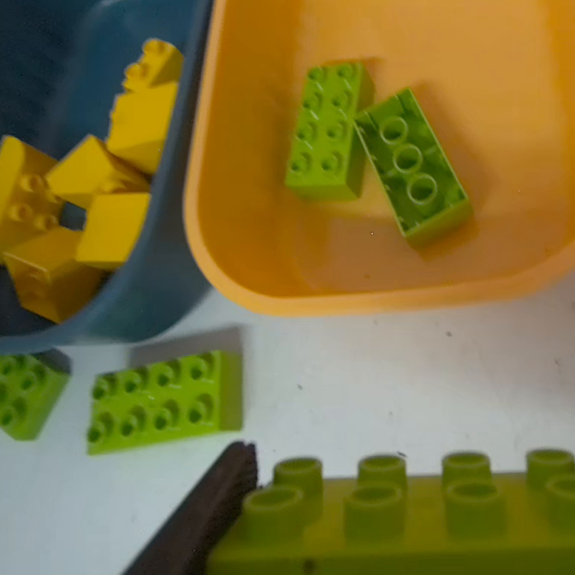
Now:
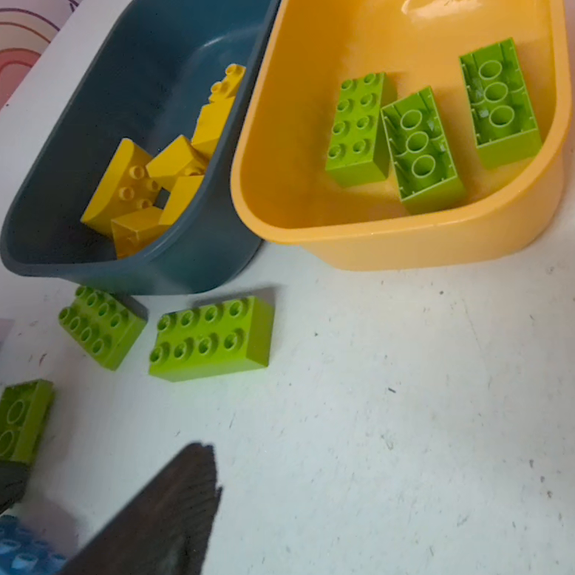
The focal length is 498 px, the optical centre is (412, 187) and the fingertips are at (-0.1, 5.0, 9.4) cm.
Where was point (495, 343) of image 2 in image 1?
[518, 395]
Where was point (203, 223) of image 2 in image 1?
[148, 277]
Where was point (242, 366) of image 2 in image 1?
[211, 434]
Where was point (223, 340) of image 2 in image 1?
[186, 411]
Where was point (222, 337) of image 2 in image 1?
[184, 407]
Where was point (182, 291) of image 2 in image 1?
[117, 341]
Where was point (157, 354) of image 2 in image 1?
[96, 431]
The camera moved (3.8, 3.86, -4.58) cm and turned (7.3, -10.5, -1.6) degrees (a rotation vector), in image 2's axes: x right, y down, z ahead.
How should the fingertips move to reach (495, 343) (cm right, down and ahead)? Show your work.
Same point in image 1: (518, 395)
Lens distortion: small
Corrected for the turn = (518, 395) rotated by (-7.3, 10.5, 1.6) degrees = (622, 495)
Disparity in y = 495 - 343 = 152 px
Pixels from centre = 495 - 187 = 308 px
Depth = (focal length * move down - pixels from centre * move ahead) / disparity = (498 * 3.86 - 308 * (-4.58)) / 152 = (1922.28 - (-1410.64)) / 152 = 3332.92 / 152 = 21.9 cm
Right of the camera ≈ 3.6 cm
Down from the camera ≈ 6.4 cm
Offset = (right, down, depth) - fingertips = (3.6, 6.4, 21.9) - (-0.1, 5.0, 9.4) = (3.7, 1.4, 12.5) cm
Between the fingers? no
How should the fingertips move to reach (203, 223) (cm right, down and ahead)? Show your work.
Same point in image 1: (148, 277)
Lens distortion: small
Corrected for the turn = (148, 277) rotated by (-7.3, 10.5, 1.6) degrees = (247, 329)
Disparity in y = 329 - 223 = 106 px
Pixels from centre = 329 - 187 = 142 px
Depth = (focal length * move down - pixels from centre * move ahead) / disparity = (498 * 3.86 - 142 * (-4.58)) / 106 = (1922.28 - (-650.36)) / 106 = 2572.64 / 106 = 24.3 cm
Right of the camera ≈ -10.1 cm
Down from the camera ≈ 1.6 cm
Offset = (right, down, depth) - fingertips = (-10.1, 1.6, 24.3) - (-0.1, 5.0, 9.4) = (-10.0, -3.4, 14.9) cm
Between the fingers? no
